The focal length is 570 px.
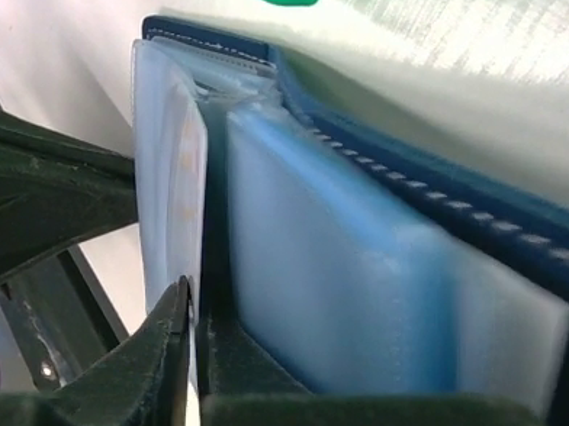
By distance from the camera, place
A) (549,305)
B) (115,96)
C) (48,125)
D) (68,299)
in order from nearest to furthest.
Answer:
1. (549,305)
2. (115,96)
3. (48,125)
4. (68,299)

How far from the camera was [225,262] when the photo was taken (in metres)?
0.130

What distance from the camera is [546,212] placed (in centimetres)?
8.8

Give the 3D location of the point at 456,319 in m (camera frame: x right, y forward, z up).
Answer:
(0.025, 0.087, -0.016)

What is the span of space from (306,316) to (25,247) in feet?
0.354

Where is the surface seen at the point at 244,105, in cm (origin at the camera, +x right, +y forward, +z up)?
(-0.9, 12.0, 2.3)

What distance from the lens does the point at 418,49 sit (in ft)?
0.334

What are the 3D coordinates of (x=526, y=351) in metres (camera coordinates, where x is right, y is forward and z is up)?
(0.033, 0.082, -0.019)

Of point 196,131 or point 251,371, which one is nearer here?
point 251,371

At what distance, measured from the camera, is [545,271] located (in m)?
0.084

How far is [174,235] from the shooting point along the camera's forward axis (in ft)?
0.470

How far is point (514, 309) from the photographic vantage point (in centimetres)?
8.2

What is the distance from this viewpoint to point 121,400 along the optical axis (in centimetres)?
7.4

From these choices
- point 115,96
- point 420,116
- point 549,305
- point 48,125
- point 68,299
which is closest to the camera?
point 549,305

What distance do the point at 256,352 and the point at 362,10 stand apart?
65 millimetres

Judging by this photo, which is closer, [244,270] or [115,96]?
[244,270]

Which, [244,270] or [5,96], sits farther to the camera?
[5,96]

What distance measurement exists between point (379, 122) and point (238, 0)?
4.9 cm

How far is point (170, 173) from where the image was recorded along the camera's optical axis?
5.53 inches

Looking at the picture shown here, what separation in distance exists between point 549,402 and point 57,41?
209mm

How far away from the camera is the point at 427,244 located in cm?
8.7

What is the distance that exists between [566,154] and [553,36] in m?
0.017

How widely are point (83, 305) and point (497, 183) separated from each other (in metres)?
0.217
